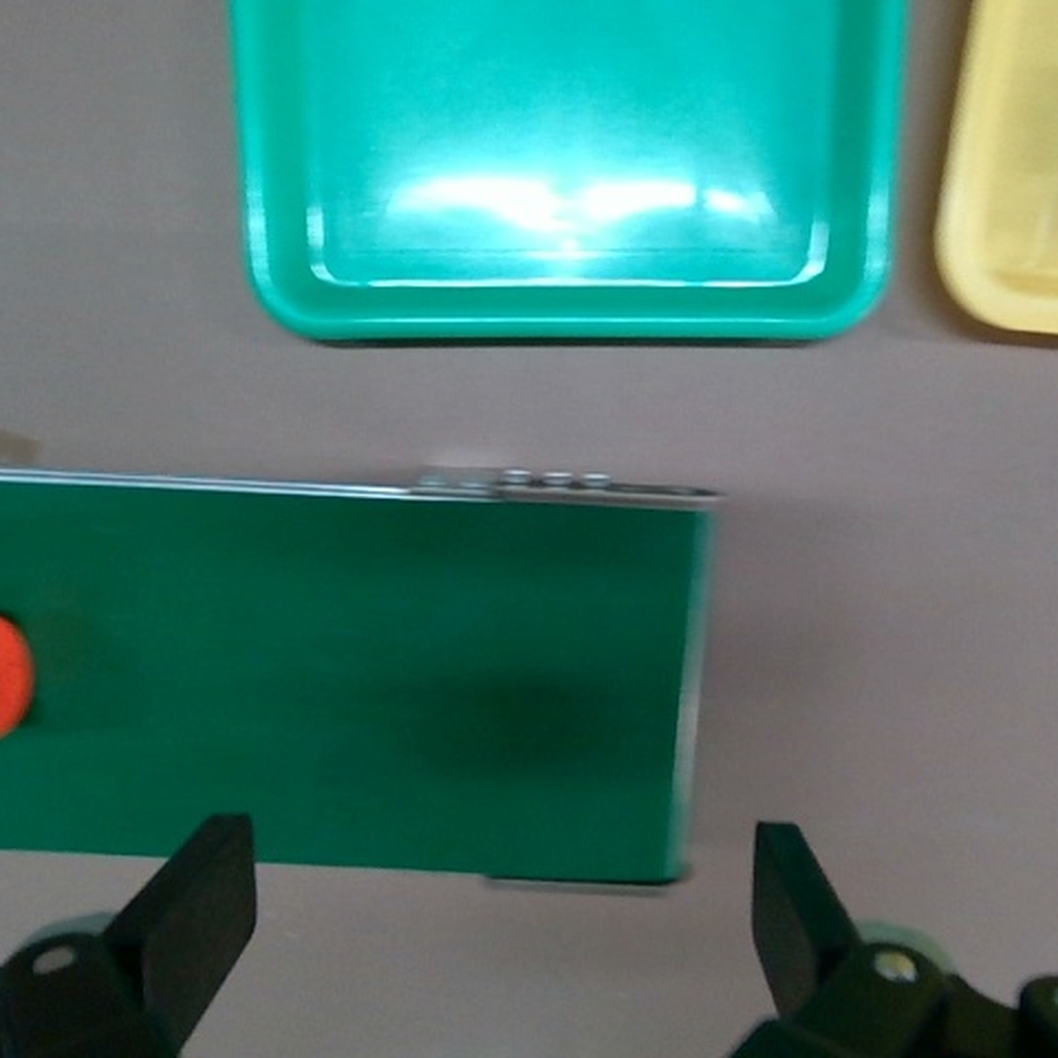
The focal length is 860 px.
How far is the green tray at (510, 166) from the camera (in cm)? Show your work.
Actual size ≈ 25.1 cm
Edges: (243, 169), (893, 169)
Size in the image = 893 − 243 = 650 px
Depth = focal length × actual size / size in the image = 860 × 25.1 / 650 = 33.2 cm
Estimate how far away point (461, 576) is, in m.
0.311
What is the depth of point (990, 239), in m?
0.351
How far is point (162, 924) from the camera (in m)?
0.116
